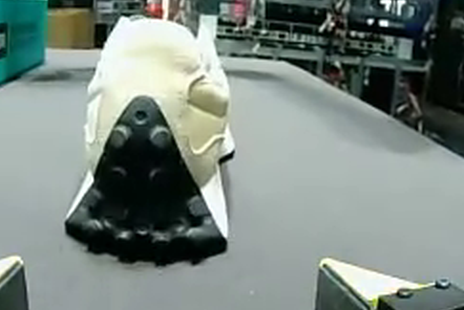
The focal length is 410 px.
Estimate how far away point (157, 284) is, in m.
0.187
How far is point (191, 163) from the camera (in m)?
0.203
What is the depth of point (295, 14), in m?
2.584
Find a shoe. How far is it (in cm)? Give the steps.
Pixel: (151, 198)
Opposite edges: (142, 258), (181, 28)
Size in pixels = √((181 − 142)² + (258 − 28)²) = 233 px
Physical size ≈ 12.1 cm
Distance = focal length × physical size ÷ size in pixels = 410 × 12.1 ÷ 233 = 21.3 cm
